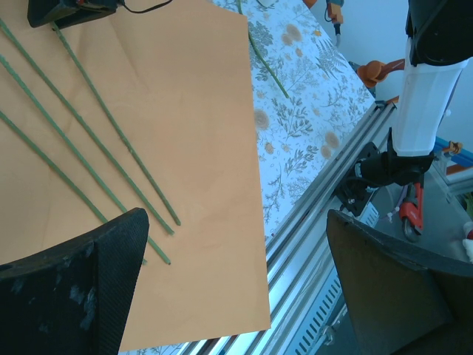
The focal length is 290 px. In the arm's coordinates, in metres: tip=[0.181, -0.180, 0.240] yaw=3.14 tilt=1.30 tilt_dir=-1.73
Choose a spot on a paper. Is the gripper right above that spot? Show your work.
Paper: at (168, 68)
Where the gripper would land: (141, 260)
Gap right in the picture ≈ 0.003 m
Gap up in the picture ≈ 0.285 m
Picture right, in the arm's axes = (cos(yaw), sin(yaw)) = (cos(3.14), sin(3.14)) = (-1.000, 0.002)
Picture up, in the arm's axes = (-sin(yaw), cos(yaw)) = (-0.002, -1.000)
Move = gap right * picture right + gap up * picture up = 0.003 * (-1.000, 0.002) + 0.285 * (-0.002, -1.000) = (-0.004, -0.285) m
Target = tip + move = (0.181, -0.180) + (-0.004, -0.285) = (0.177, -0.465) m
Length of the move = sqrt((-0.004)^2 + (-0.285)^2) = 0.285 m
Lined up (within 0.02 m)? 0.285 >= 0.02, so no
